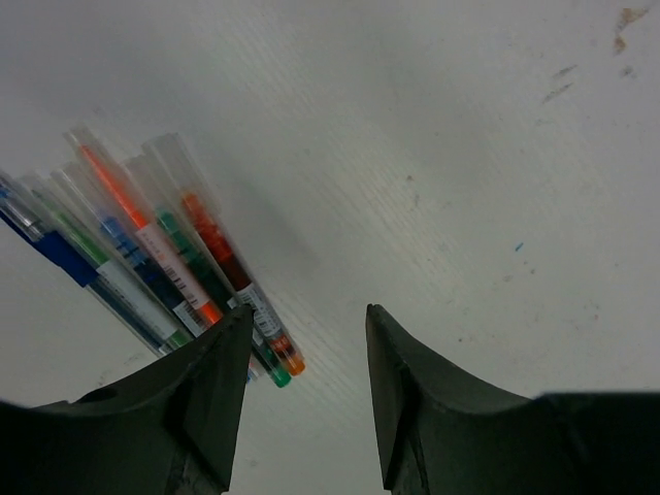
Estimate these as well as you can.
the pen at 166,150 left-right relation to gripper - left
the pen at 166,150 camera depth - 19.2 centimeters
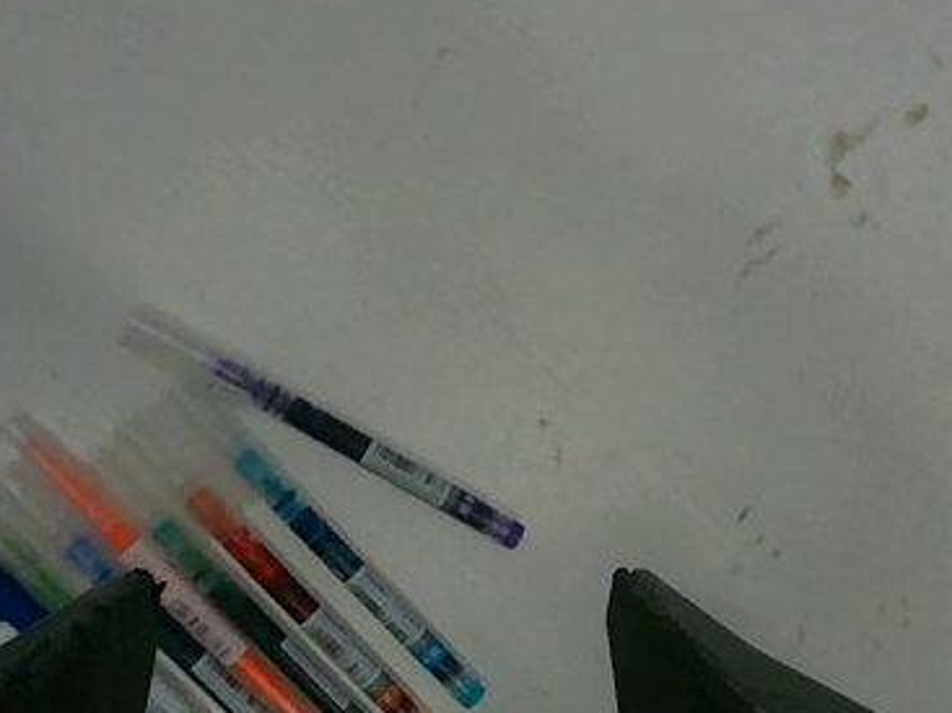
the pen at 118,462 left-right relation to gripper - left
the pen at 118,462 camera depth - 31.7 centimeters
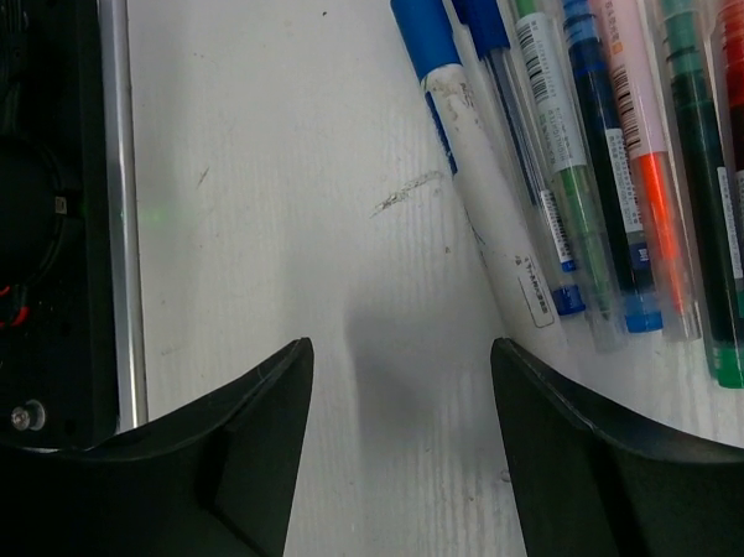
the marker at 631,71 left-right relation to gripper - right
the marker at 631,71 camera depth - 13.8 centimeters
